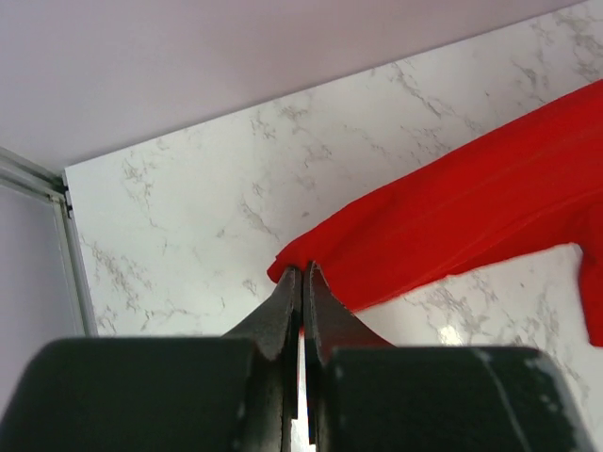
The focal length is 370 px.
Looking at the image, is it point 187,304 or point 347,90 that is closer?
point 187,304

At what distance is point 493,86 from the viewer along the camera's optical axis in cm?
51.1

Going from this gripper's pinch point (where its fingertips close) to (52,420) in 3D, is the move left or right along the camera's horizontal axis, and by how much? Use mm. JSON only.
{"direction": "left", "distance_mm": 19}

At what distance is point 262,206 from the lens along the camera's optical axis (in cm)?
48.1

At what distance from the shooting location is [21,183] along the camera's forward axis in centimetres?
45.8

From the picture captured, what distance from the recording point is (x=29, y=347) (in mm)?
404

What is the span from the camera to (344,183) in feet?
1.591

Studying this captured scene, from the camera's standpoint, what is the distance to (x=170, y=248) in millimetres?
471

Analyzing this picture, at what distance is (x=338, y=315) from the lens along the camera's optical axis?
0.307ft

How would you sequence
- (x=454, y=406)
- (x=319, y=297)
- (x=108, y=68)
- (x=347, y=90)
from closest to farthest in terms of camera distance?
(x=454, y=406) → (x=319, y=297) → (x=108, y=68) → (x=347, y=90)

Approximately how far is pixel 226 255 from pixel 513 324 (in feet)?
1.179

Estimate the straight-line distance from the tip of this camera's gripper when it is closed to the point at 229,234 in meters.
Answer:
0.339

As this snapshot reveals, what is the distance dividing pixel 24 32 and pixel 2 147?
0.596 feet

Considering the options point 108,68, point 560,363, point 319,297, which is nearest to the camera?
point 319,297

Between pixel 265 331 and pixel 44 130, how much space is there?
0.472m

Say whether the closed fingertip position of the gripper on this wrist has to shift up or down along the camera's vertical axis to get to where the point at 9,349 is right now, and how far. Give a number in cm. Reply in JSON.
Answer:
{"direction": "down", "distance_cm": 10.8}

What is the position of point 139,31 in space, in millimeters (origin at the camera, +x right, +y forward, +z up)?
(-157, 343, 184)

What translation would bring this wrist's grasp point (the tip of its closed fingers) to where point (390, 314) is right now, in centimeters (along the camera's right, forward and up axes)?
(10.3, 29.7, -8.6)

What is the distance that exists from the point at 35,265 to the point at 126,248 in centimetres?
10.8

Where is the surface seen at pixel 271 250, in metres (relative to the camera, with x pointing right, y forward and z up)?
(-0.044, 0.468, -0.029)

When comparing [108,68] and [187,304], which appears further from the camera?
[187,304]

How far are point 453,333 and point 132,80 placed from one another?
46.7 centimetres

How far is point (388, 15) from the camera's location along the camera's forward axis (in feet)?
1.423

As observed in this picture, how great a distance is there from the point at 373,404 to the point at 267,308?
0.232ft

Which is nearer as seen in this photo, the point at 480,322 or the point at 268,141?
the point at 480,322

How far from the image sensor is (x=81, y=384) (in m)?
0.032

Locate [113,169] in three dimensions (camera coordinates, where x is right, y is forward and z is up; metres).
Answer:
(-0.262, 0.497, 0.078)
